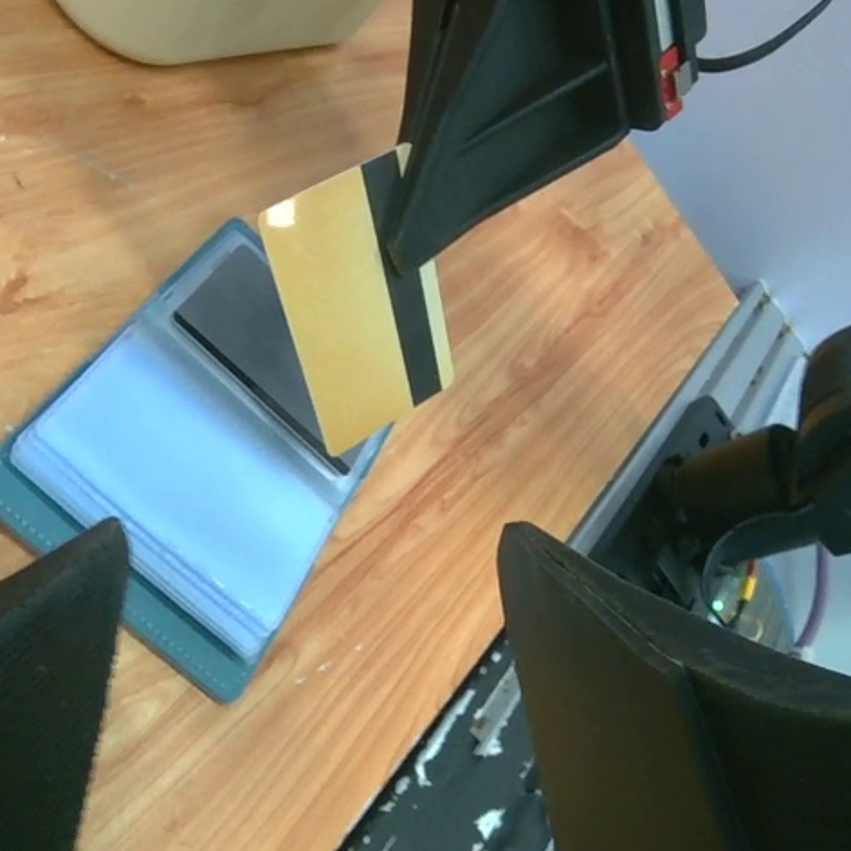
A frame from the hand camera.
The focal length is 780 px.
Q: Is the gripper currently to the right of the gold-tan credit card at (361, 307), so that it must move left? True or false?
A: false
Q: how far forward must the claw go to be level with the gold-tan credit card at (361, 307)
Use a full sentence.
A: The approach depth from the fingertips to the gold-tan credit card at (361, 307) is about 10 cm.
